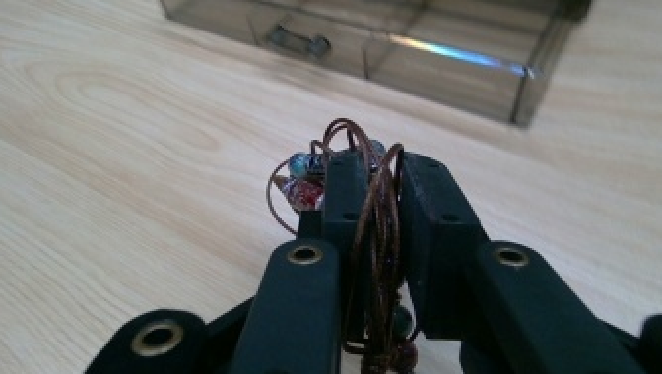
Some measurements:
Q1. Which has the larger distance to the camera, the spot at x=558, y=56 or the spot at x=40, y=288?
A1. Farther: the spot at x=558, y=56

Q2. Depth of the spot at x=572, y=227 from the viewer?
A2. Approximately 14.9 cm.

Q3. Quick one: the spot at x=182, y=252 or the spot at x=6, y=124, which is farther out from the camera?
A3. The more distant is the spot at x=6, y=124.

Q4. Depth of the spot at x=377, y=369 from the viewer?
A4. I'd estimate 8.6 cm.

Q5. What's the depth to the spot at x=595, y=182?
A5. 15.8 cm.

